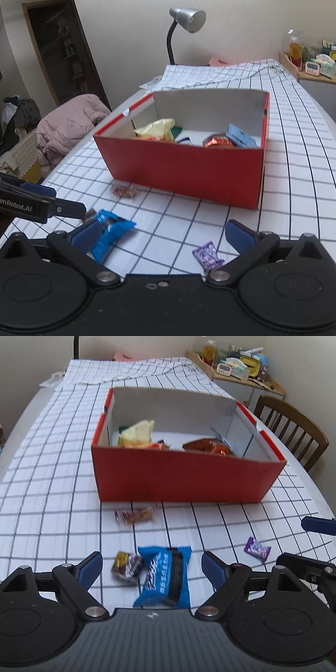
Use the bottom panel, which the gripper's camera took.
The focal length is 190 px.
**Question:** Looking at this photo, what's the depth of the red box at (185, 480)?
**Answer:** about 26.5cm

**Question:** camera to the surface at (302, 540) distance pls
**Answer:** about 30.6cm

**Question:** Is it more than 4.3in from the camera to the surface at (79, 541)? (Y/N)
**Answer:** Y

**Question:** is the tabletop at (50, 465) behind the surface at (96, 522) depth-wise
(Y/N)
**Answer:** Y

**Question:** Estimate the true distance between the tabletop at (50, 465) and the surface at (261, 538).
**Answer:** about 41.0cm

